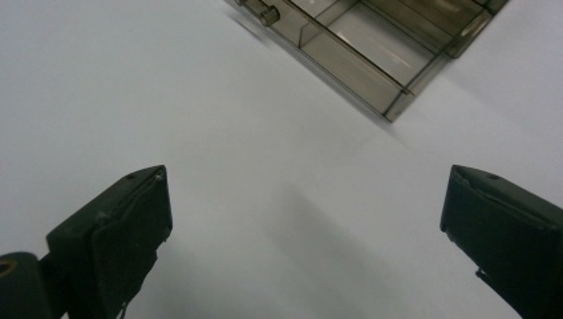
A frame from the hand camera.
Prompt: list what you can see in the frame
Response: A clear smoky container with dividers on a white surface, with two dark gripper fingers at the sides.

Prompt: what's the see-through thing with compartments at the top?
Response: A divided plastic box

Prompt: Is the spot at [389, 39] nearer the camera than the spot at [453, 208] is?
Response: No

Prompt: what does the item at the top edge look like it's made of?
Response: Translucent tinted plastic

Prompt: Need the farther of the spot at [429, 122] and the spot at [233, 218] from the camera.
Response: The spot at [429, 122]

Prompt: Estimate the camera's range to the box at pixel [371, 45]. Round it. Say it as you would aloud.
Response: Twenty centimetres

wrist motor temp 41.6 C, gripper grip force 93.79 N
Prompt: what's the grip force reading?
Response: The grip force reads 93.79 N.

